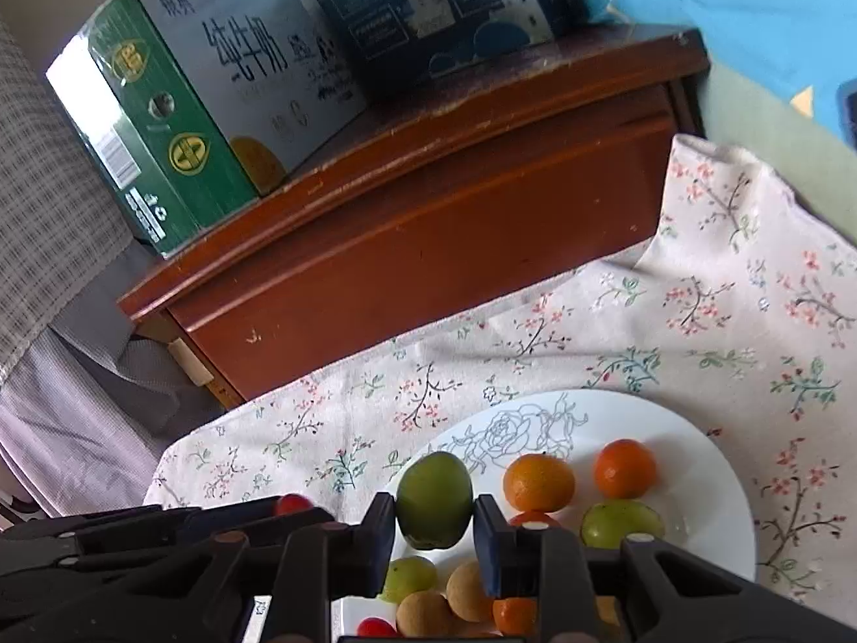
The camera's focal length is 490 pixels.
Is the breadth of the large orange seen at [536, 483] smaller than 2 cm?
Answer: No
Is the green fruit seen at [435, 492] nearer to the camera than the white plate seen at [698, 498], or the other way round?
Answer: green fruit
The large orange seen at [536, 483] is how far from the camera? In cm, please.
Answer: 21.9
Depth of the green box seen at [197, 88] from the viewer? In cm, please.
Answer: 24.5
